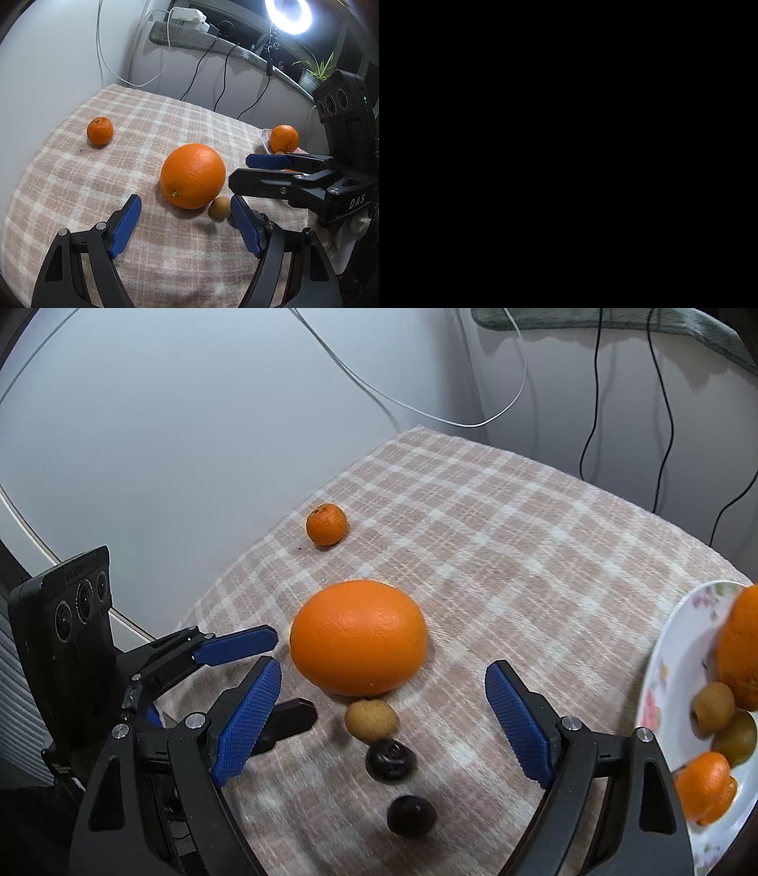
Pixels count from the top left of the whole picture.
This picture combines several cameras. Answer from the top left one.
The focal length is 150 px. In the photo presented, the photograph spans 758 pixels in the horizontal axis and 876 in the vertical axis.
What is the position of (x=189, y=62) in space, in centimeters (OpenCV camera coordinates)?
(1.0, -31.4, 40.8)

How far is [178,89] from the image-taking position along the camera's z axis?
0.480m

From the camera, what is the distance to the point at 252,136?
324mm

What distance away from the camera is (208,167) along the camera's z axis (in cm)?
12.6

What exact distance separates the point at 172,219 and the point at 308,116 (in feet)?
2.432

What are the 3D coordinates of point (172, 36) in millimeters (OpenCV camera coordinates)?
(-44, -376, 336)

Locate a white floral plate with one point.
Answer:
(265, 139)

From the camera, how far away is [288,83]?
412 millimetres

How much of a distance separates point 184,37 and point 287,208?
0.514 m

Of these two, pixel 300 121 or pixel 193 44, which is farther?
pixel 300 121

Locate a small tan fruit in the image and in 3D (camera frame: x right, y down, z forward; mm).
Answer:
[220,207], at (35, 52, 143)

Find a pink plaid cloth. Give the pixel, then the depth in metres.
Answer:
(70, 189), 0.116 metres

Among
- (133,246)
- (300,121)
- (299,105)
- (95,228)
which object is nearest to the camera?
(95,228)

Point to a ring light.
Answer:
[287,16]

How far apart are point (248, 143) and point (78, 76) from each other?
14.59 inches

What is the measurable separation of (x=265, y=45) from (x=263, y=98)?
227 mm

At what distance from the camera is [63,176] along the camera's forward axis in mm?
121

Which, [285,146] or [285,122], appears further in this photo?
[285,122]

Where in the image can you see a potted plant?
(312,73)

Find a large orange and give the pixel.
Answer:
(193, 175)

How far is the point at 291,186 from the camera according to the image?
0.070 m

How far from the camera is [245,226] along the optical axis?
8.3 centimetres

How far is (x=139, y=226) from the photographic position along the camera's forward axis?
121 mm
